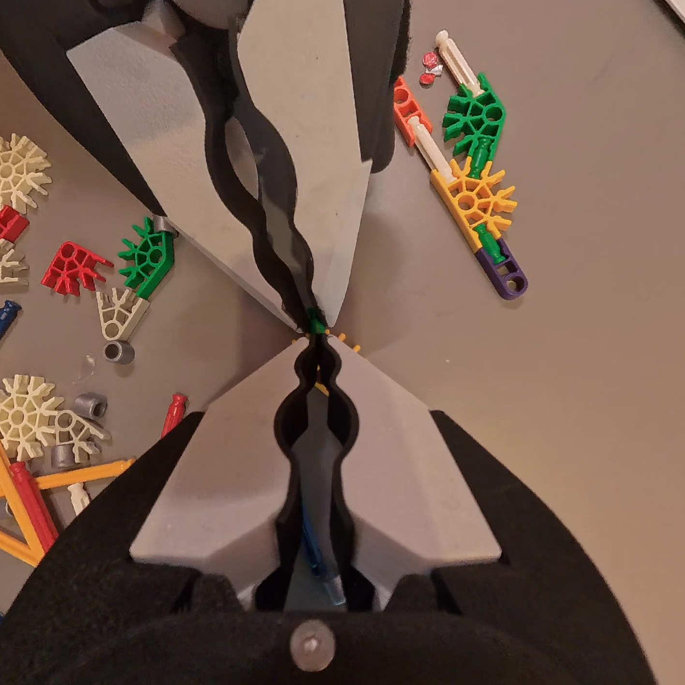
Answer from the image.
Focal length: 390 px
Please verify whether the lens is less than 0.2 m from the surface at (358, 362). Yes.
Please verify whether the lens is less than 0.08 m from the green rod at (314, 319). No.
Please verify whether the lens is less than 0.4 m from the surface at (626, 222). Yes.
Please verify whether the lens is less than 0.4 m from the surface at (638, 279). Yes.
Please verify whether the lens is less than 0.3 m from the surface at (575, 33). Yes.
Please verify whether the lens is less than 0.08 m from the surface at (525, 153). No.
